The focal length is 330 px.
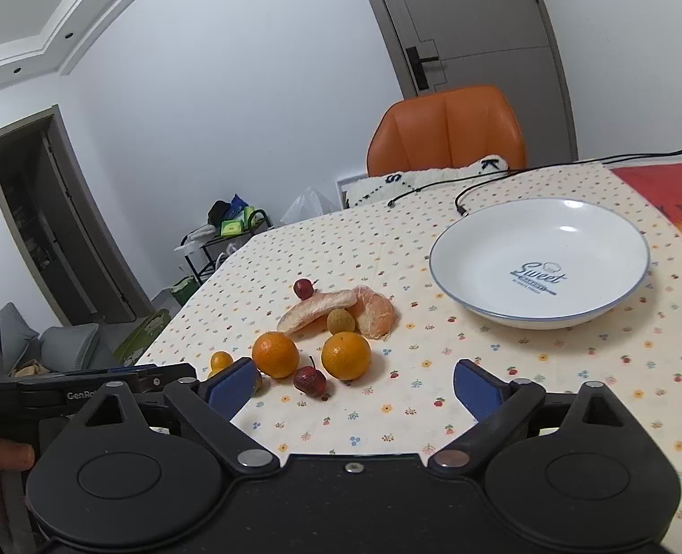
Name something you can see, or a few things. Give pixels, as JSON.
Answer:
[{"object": "small orange", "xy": [220, 361]}]

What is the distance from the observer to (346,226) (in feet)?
1.794

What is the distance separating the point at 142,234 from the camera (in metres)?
2.386

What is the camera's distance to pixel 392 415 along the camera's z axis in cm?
21.1

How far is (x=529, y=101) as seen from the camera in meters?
1.327

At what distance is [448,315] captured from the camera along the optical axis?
0.911 feet

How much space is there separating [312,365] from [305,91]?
5.558ft

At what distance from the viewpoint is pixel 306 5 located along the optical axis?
1.317m

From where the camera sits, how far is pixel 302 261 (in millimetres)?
488

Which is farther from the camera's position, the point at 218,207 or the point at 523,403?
the point at 218,207

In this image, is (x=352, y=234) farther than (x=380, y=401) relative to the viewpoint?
Yes

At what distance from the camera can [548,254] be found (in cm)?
28.4

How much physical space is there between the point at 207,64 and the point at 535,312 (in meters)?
2.087

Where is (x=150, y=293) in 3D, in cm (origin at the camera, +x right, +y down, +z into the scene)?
(-164.6, 13.3, 256.2)

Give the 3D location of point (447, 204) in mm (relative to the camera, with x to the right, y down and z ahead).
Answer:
(163, -112, 490)

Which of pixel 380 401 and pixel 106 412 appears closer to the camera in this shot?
pixel 106 412

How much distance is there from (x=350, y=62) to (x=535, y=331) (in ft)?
5.518

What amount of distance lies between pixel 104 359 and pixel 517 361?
1.682m
